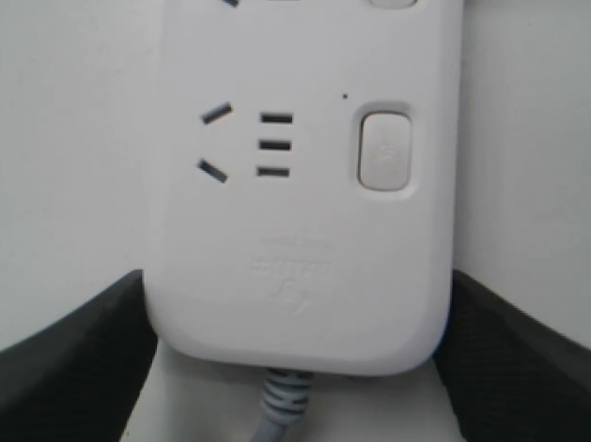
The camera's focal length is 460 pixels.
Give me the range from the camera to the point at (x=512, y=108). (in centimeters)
Maybe 12.7cm.
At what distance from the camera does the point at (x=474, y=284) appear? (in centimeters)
The depth is 10.9cm.
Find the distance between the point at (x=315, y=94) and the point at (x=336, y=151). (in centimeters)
Somewhere around 1.4cm.
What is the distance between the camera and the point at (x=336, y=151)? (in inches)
The point at (x=336, y=151) sits about 4.1in away.
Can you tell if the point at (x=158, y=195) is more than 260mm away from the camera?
No.
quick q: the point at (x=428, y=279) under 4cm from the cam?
No.
